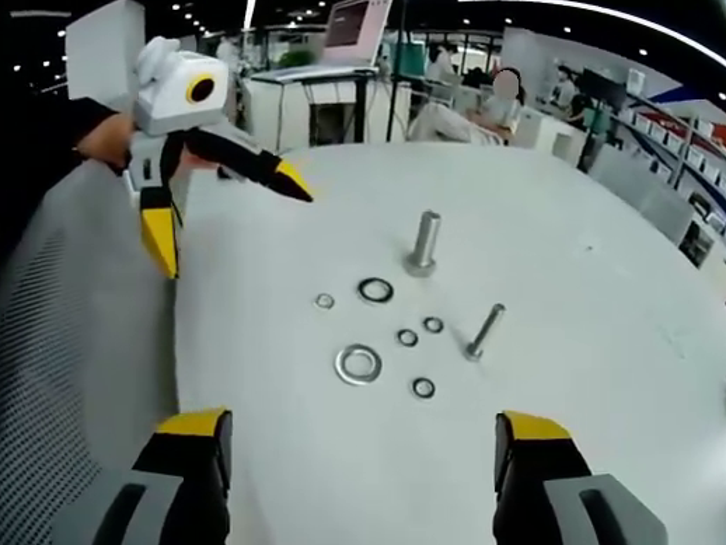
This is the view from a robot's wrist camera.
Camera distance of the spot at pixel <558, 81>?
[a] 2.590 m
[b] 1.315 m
[a] 2.590 m
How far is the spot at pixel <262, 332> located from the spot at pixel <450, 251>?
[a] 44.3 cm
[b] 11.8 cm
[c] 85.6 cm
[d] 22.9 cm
[d] 22.9 cm
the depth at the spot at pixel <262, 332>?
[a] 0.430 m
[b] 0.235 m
[b] 0.235 m
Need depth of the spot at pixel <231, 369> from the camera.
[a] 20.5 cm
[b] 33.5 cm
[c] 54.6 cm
[a] 20.5 cm
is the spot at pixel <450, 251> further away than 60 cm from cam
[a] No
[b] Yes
[a] No
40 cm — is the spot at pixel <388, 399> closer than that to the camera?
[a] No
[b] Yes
[b] Yes
